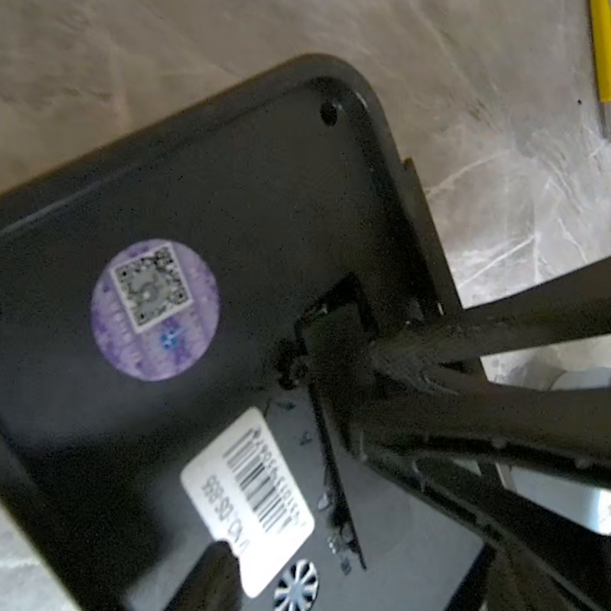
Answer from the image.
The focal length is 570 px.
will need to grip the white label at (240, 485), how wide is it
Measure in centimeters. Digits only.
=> 1.9
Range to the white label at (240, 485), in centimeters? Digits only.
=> 11.1
